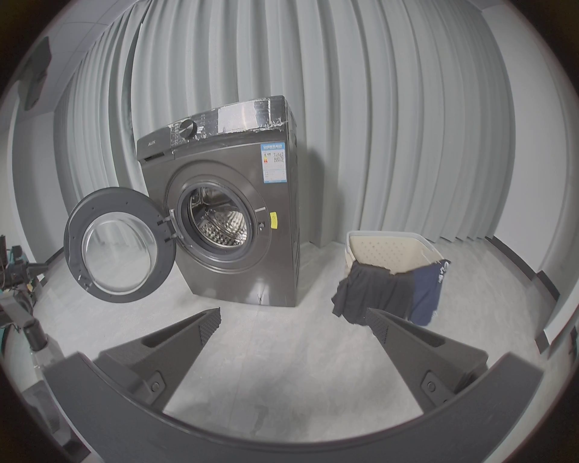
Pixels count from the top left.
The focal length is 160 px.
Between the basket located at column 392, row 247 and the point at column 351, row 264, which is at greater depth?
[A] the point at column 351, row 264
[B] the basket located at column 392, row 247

B

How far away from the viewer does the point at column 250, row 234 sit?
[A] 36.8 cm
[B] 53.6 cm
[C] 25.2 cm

B

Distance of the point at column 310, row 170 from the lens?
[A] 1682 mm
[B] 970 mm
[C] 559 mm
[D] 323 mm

B

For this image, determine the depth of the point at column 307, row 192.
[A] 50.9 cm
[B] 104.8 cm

B

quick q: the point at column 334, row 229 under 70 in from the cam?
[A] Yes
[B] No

A

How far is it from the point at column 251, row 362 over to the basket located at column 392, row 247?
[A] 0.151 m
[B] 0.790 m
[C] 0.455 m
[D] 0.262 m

B

